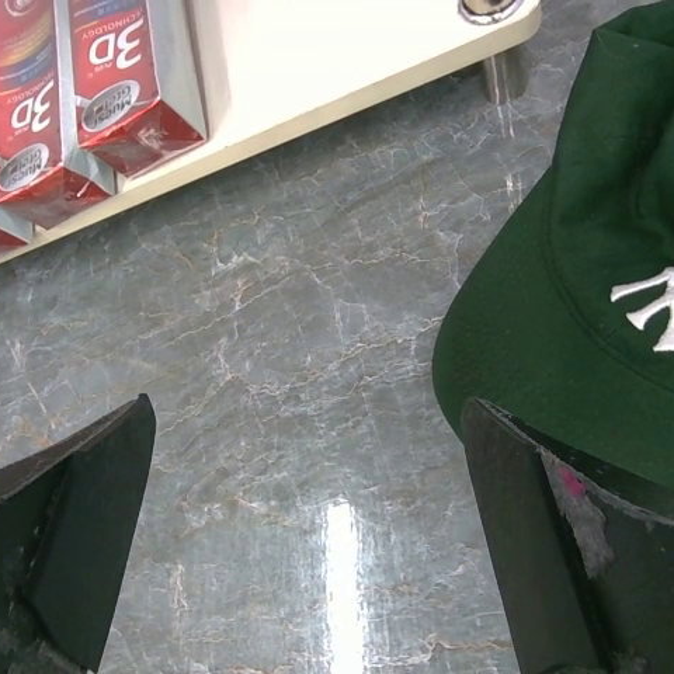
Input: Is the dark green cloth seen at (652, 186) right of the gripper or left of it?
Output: right
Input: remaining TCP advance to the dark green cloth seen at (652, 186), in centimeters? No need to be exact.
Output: 11
